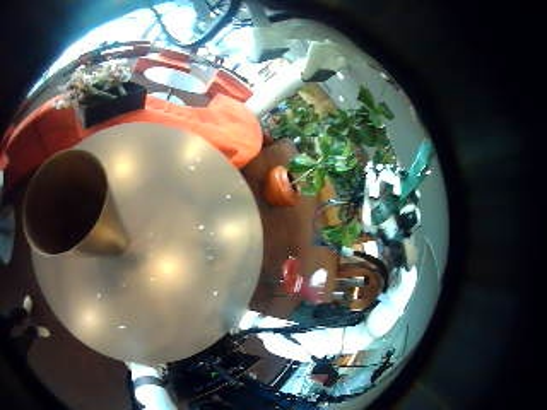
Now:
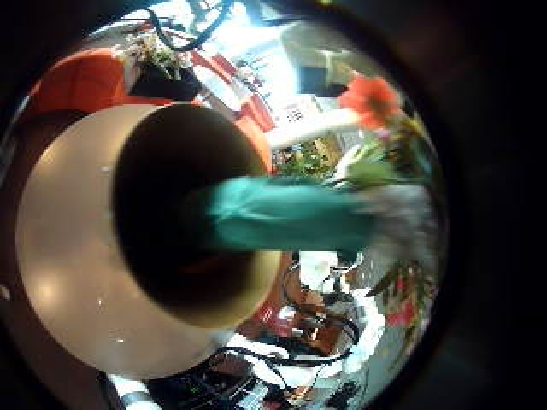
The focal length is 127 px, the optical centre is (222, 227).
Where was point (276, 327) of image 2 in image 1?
[311, 295]
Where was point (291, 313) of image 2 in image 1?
[324, 277]
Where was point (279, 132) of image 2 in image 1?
[258, 97]
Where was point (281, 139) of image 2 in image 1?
[261, 103]
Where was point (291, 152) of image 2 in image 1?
[279, 113]
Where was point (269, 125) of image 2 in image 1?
[245, 94]
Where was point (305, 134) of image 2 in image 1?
[283, 90]
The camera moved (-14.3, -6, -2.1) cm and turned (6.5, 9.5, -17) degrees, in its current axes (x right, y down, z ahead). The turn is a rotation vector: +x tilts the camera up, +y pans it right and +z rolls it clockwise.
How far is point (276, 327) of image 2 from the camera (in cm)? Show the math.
Match in image 1: (311, 295)
Lens distortion: too large to triangulate
Estimated depth ≈ 124.8 cm
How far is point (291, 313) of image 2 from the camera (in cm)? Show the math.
Match in image 1: (324, 277)
Lens distortion: too large to triangulate
Estimated depth ≈ 130.0 cm
